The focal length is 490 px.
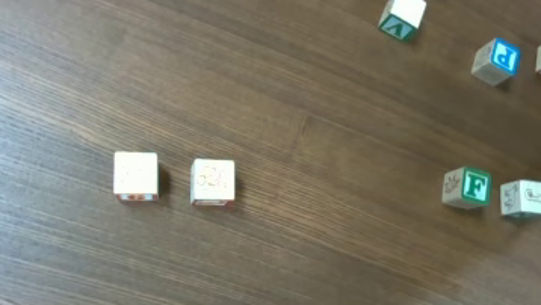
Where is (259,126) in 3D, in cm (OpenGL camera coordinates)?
(-0.9, 2.1, -42.1)

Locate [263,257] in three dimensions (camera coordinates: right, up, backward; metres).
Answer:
(-0.005, -0.085, -0.392)

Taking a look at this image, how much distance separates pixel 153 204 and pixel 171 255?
42 mm

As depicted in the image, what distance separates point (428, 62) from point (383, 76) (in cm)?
5.4

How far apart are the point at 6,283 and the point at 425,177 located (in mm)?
347

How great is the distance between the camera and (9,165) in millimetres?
369

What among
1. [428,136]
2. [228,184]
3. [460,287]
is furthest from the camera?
[428,136]

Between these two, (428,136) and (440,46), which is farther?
(440,46)

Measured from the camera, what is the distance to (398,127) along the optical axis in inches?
17.80

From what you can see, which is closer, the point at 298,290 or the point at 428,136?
the point at 298,290

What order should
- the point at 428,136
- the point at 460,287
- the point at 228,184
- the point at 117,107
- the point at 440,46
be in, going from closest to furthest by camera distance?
1. the point at 228,184
2. the point at 117,107
3. the point at 460,287
4. the point at 428,136
5. the point at 440,46

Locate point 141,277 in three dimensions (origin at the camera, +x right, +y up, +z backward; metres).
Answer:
(-0.096, -0.093, -0.368)

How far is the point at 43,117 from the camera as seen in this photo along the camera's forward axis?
0.383 meters

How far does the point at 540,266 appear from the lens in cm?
45.0

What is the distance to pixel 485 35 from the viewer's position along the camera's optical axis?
19.86 inches

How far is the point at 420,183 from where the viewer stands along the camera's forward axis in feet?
1.452

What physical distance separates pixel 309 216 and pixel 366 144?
0.286 feet

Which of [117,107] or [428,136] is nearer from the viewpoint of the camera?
[117,107]

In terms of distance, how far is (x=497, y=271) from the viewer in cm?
43.8

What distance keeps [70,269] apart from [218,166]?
0.129 m

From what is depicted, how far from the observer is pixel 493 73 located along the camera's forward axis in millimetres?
472

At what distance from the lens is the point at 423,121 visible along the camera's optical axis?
0.460 meters

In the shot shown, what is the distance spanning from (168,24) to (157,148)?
107mm
